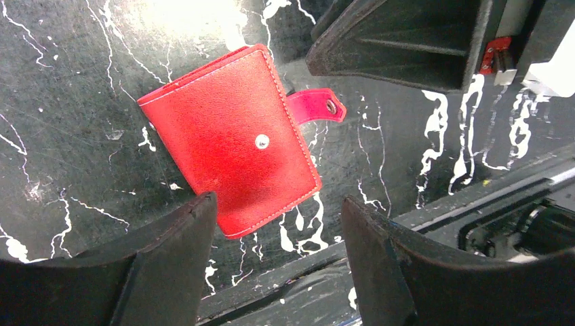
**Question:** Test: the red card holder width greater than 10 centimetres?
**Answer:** no

